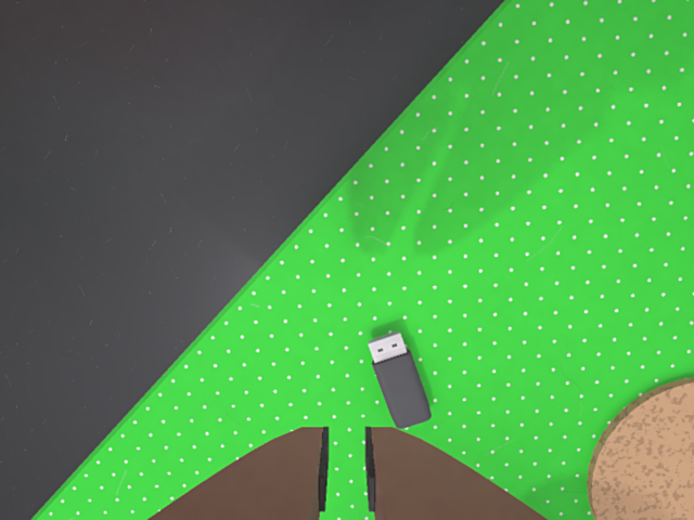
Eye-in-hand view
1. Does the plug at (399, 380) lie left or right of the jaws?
right
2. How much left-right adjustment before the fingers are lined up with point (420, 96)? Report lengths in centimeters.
right 2.9 cm
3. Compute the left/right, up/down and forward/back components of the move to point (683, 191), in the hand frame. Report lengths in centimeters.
right 13.5 cm, up 7.4 cm, forward 5.7 cm
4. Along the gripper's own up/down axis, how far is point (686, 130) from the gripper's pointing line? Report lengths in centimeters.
up 9.7 cm
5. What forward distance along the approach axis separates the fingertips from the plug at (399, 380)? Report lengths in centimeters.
5.2 cm
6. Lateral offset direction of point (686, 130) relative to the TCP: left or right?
right
